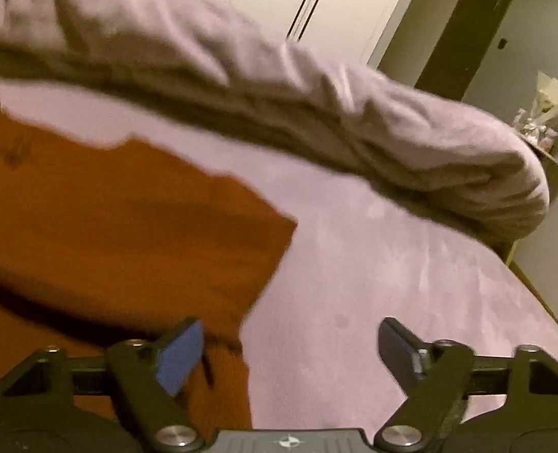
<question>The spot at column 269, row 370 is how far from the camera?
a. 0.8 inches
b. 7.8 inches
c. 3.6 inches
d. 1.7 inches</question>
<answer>b</answer>
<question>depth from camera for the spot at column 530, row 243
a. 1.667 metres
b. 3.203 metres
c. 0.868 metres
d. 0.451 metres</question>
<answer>a</answer>
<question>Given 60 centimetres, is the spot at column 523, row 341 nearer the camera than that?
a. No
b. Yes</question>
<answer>b</answer>
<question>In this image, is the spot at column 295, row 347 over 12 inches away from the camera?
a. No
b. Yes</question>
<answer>a</answer>
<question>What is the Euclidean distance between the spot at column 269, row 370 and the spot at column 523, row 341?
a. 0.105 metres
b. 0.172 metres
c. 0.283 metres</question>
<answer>c</answer>
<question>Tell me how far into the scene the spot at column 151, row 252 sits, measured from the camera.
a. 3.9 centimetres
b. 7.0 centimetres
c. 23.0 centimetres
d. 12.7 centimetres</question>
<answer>c</answer>
